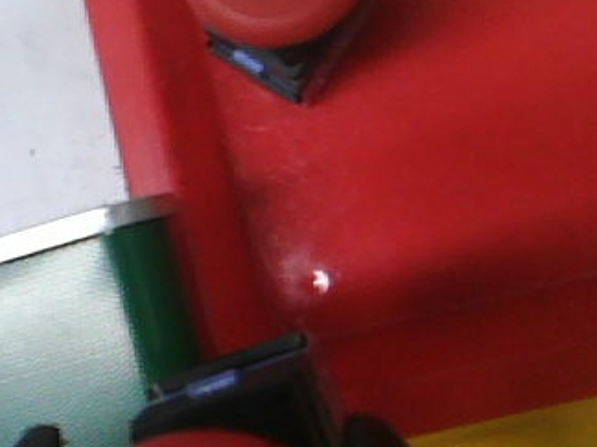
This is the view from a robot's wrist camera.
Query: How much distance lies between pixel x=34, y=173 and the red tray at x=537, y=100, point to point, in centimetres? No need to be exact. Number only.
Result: 14
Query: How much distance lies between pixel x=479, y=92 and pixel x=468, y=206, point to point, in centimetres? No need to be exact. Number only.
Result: 3
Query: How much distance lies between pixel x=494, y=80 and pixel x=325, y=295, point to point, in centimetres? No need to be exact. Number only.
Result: 7
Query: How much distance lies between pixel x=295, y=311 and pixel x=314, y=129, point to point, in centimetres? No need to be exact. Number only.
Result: 5
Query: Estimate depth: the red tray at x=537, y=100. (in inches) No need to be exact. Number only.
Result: 10
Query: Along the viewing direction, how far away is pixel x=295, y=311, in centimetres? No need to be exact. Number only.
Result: 25
